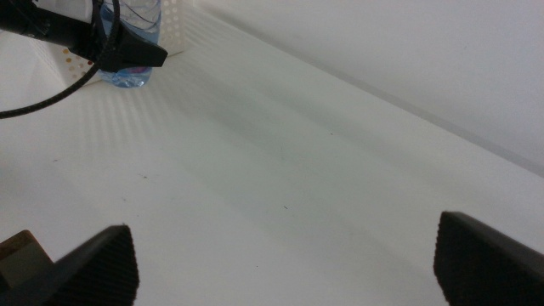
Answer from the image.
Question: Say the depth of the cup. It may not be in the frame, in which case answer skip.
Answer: skip

Question: am i right that pixel <366, 290> is further from camera than pixel <220, 168>
Answer: No.

Question: Given pixel <116, 274> and pixel <505, 280>, return the one closer to the camera.
Answer: Pixel <505, 280>.

Question: Point to the bottle, then give the depth in centimeters. It may not be in the frame, in which case answer skip.
Answer: <129, 77>, 43.7 cm

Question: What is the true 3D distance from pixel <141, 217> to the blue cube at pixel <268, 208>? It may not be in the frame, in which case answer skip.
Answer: skip

